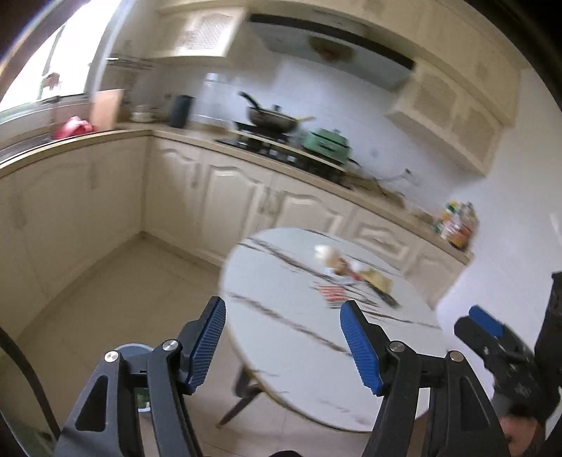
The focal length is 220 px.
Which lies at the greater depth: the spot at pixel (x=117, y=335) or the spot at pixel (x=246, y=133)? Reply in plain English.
It's the spot at pixel (x=246, y=133).
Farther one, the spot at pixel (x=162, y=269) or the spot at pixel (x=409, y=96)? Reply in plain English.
That would be the spot at pixel (x=162, y=269).
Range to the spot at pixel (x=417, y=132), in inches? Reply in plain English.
Roughly 47.2 inches from the viewpoint.
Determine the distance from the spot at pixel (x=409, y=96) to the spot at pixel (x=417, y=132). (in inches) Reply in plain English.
14.3 inches or so.
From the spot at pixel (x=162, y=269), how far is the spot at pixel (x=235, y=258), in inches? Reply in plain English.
roughly 41.5 inches
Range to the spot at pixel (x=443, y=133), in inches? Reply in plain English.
Approximately 37.8 inches.
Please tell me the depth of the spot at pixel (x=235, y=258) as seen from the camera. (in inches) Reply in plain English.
I'd estimate 16.8 inches.
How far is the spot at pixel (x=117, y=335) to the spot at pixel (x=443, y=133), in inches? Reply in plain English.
Roughly 81.9 inches in a straight line.
